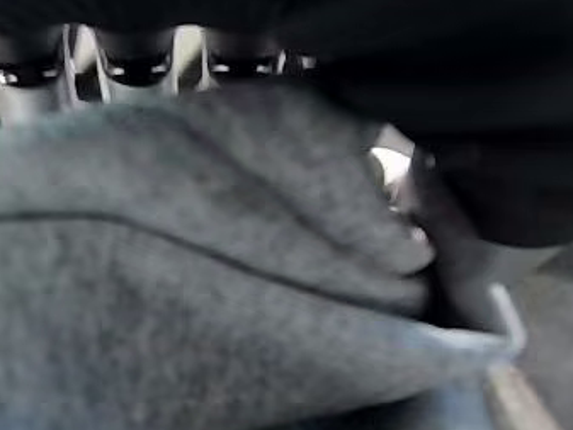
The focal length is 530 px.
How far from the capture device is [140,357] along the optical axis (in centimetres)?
7.1

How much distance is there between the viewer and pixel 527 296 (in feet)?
0.32

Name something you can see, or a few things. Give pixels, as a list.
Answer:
- cloth [177,250]

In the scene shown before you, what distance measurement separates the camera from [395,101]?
6.8 centimetres

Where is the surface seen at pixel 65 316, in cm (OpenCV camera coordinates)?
(-2.9, 1.3, 6.6)

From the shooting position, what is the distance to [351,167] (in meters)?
0.08

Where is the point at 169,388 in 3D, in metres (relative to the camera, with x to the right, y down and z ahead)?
(-0.017, 0.025, 0.072)

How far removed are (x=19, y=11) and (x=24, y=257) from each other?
0.112 ft

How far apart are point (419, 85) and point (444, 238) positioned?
3.3cm

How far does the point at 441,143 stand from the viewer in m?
0.07

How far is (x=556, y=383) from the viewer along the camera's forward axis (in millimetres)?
90

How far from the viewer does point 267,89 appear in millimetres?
80

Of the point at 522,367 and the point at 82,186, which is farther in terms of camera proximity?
the point at 522,367

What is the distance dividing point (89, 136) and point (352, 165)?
0.122 feet

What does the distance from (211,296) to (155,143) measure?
2.2cm

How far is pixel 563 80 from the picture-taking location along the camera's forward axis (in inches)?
2.29

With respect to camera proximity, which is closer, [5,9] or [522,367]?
[5,9]

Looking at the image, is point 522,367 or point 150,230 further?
point 522,367
